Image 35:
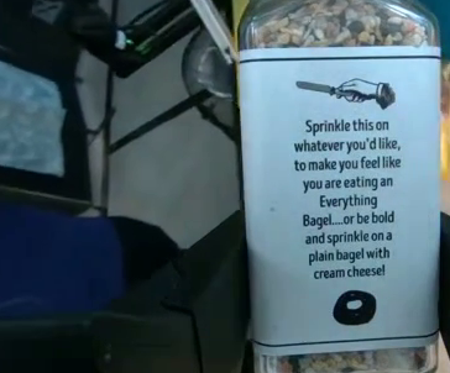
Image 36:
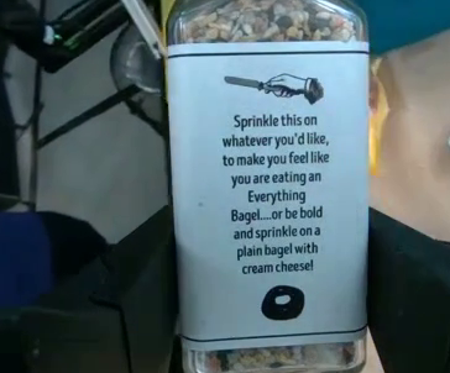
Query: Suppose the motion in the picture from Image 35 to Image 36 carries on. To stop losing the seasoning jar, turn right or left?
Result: left
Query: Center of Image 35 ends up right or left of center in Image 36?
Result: left
